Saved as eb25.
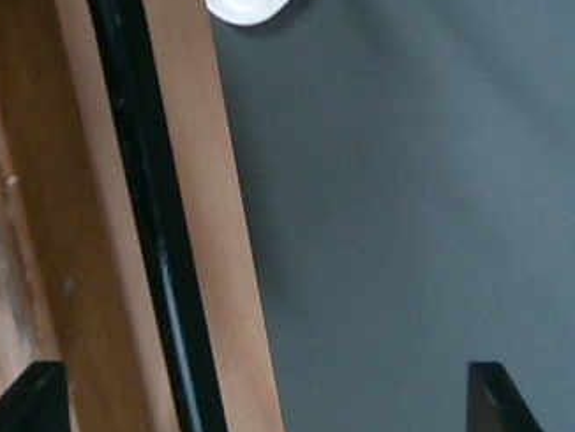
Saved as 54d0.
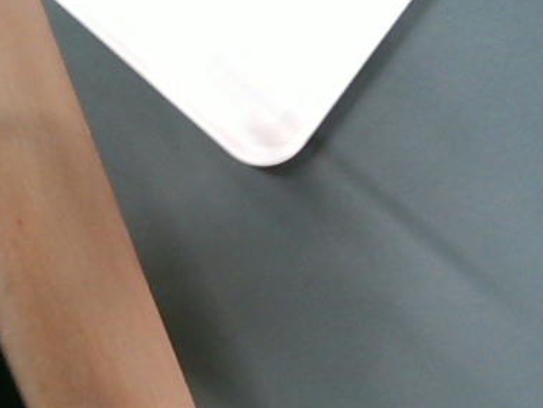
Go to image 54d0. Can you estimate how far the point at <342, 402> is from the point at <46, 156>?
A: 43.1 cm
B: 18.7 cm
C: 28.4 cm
C
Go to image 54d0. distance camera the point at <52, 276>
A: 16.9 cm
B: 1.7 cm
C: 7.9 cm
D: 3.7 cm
A
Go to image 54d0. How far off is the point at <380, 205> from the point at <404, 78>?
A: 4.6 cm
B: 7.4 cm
B
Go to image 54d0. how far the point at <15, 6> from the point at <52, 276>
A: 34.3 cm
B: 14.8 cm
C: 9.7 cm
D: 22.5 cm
C
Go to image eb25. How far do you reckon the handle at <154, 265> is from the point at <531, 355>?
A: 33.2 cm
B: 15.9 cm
A
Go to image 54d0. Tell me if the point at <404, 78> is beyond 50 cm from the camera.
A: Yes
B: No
B
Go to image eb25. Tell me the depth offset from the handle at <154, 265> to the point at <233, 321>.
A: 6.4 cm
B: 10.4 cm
B
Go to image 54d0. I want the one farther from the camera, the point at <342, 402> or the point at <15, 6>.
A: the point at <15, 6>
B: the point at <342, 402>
B
